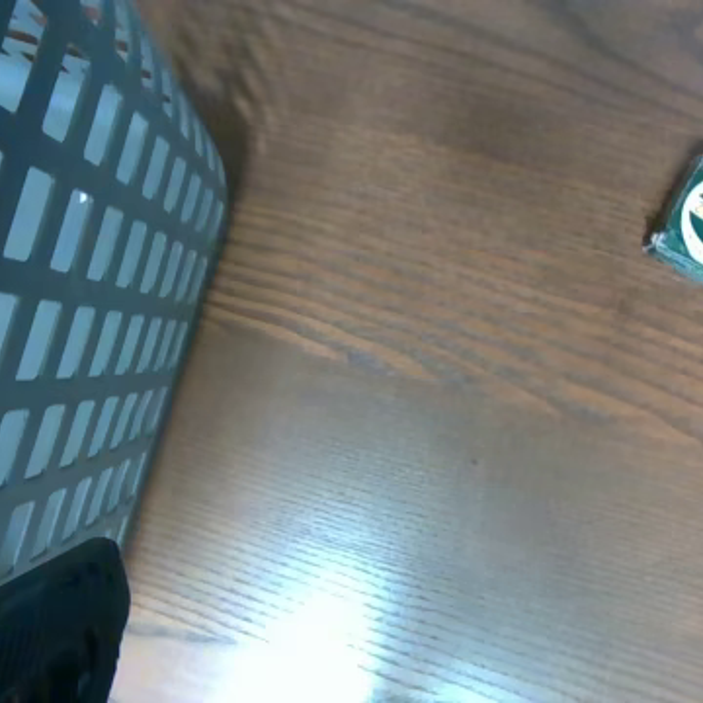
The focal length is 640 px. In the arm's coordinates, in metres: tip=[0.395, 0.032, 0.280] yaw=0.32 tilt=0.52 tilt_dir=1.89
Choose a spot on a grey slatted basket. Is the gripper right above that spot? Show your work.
Grey slatted basket: at (12, 178)
Spot straight below the gripper: (425, 440)
Error right in the image: about -0.111 m
Error up in the image: about 0.084 m
Image right, in the arm's axes = (cos(yaw), sin(yaw)) = (cos(0.32), sin(0.32)) = (0.949, 0.315)
Image up, in the arm's axes = (-sin(yaw), cos(yaw)) = (-0.315, 0.949)
Move = error right * image right + error up * image up = -0.111 * (0.949, 0.315) + 0.084 * (-0.315, 0.949) = (-0.132, 0.045) m
Target = tip + move = (0.395, 0.032) + (-0.132, 0.045) = (0.263, 0.077) m
Length of the move = sqrt((-0.132)^2 + 0.045^2) = 0.139 m
Lined up (within 0.02 m)? 0.139 >= 0.02, so no
